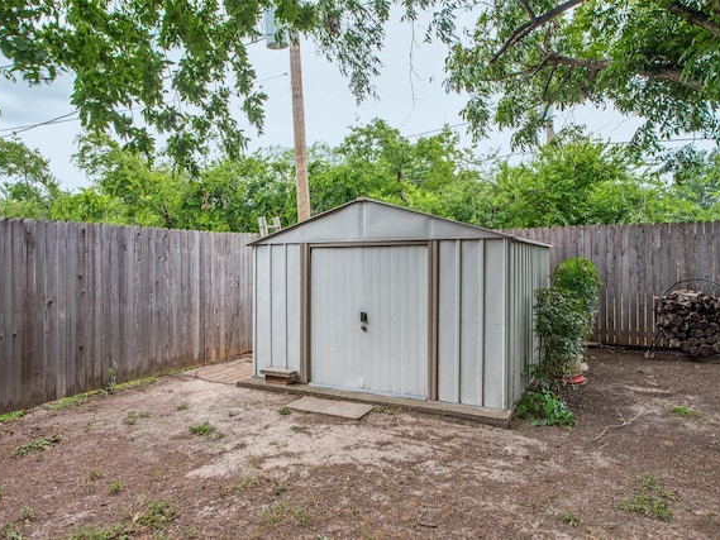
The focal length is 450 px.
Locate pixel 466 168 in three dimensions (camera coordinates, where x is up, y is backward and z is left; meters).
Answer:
(2.72, -12.05, -2.85)

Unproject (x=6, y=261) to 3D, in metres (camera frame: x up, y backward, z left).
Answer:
(0.08, -3.78, 3.05)

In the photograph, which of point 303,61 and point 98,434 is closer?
point 98,434

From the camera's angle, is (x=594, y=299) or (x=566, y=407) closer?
(x=566, y=407)

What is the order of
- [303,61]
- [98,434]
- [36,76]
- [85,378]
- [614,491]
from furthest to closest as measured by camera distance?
[303,61] > [85,378] > [98,434] > [614,491] > [36,76]

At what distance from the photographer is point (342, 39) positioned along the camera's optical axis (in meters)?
5.79

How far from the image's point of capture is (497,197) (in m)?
9.63

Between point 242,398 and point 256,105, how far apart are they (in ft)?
9.41

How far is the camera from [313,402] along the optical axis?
4.38 meters

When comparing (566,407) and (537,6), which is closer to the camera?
(566,407)

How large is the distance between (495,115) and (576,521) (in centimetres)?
677

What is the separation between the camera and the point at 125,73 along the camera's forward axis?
2.47m

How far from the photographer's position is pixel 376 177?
10.7 meters

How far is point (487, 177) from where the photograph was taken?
11.4 metres

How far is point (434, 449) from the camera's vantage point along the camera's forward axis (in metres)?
3.28

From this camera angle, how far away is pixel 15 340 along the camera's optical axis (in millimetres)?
3866

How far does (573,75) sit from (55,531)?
817 centimetres

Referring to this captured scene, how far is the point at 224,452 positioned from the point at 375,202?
263 cm

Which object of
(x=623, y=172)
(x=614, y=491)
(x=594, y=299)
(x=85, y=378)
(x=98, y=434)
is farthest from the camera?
(x=623, y=172)

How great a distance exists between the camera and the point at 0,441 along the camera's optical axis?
11.2 ft

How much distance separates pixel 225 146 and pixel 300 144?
4523mm

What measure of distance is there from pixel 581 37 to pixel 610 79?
2.00 meters

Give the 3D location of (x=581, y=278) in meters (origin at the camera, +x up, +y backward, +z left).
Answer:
(-0.11, -5.47, -2.68)
